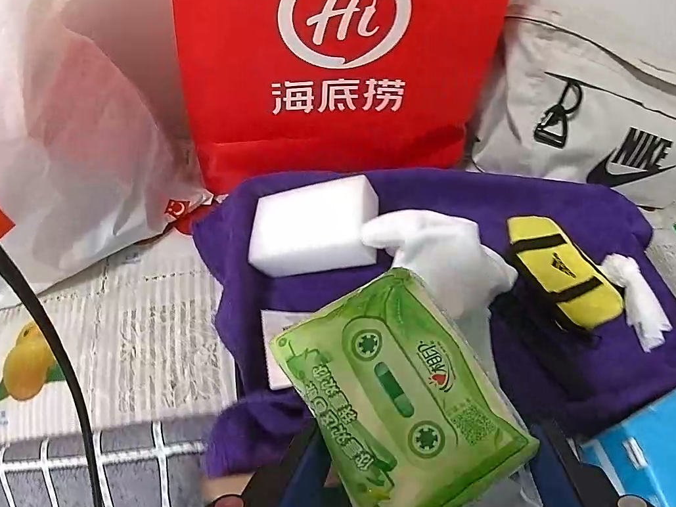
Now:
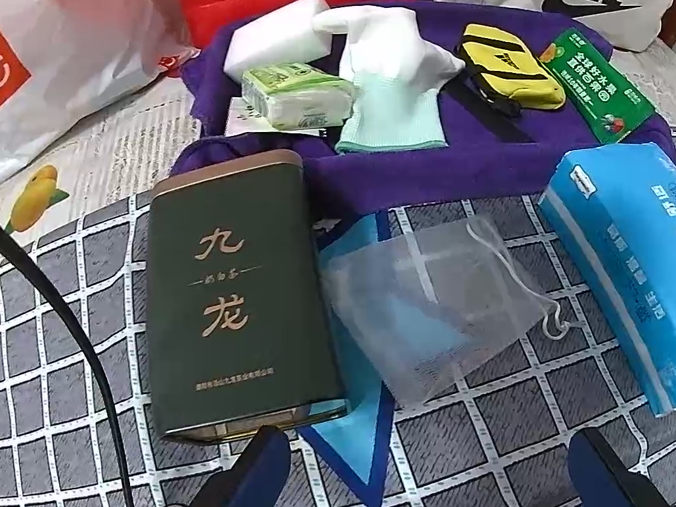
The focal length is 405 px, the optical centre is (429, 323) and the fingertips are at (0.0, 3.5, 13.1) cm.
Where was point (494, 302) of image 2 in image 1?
out of view
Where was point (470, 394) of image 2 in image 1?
out of view
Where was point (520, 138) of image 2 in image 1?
[575, 386]
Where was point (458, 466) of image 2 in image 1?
out of view
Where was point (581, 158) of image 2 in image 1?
[637, 428]
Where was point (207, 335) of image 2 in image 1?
out of view
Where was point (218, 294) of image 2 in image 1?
out of view
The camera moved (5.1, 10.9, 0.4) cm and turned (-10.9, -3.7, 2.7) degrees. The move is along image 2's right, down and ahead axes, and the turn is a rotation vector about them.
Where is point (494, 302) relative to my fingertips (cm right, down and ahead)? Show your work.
Same point in image 1: out of view, so can't triangulate
Estimated depth ≈ 22.4 cm
Right of the camera = (x - centre x) × depth / focal length = (494 - 429) × 22.4 / 405 = 3.6 cm
Down from the camera = (y - centre y) × depth / focal length = (302 - 323) × 22.4 / 405 = -1.2 cm
From the fingertips = (right, down, depth) - fingertips = (3.6, -1.2, 22.4) - (0.0, 3.5, 13.1) = (3.6, -4.7, 9.3) cm
Between the fingers? no
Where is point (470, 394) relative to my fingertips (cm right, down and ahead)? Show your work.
Same point in image 1: out of view, so can't triangulate
Estimated depth ≈ 20.3 cm
Right of the camera = (x - centre x) × depth / focal length = (470 - 429) × 20.3 / 405 = 2.1 cm
Down from the camera = (y - centre y) × depth / focal length = (394 - 323) × 20.3 / 405 = 3.6 cm
From the fingertips = (right, down, depth) - fingertips = (2.1, 3.6, 20.3) - (0.0, 3.5, 13.1) = (2.1, 0.1, 7.2) cm
Between the fingers? no
